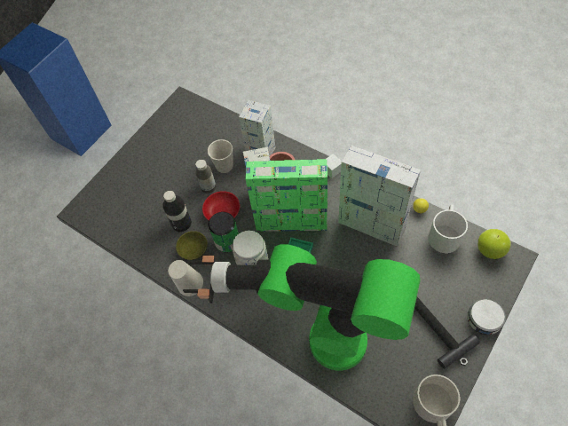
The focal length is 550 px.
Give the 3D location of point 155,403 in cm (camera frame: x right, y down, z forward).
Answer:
(-53.1, 78.9, 224.6)

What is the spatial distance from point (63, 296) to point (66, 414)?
54.2 centimetres

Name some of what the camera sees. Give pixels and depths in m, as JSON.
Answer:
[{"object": "box", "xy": [288, 194], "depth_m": 1.415}, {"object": "bottle", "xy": [177, 211], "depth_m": 1.510}, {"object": "cup", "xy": [221, 152], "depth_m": 1.698}]

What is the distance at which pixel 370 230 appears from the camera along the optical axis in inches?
60.32

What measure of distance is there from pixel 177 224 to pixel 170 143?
341mm

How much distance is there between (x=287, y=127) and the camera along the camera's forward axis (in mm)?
2948

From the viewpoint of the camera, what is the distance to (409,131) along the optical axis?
2880mm

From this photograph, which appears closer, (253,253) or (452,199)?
(253,253)

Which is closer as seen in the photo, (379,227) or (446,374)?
(446,374)

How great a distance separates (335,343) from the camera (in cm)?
122.6

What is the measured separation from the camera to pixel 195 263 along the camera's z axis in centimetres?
135.7

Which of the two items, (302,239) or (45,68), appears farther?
(45,68)

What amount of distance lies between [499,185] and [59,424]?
2.25 meters

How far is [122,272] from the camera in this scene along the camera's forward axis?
2.56m

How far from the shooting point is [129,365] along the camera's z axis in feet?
7.66

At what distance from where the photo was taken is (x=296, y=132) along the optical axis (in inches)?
115.18

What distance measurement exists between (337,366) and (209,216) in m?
0.57

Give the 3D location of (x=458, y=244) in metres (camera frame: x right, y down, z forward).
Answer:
(0.464, 0.084, 1.490)
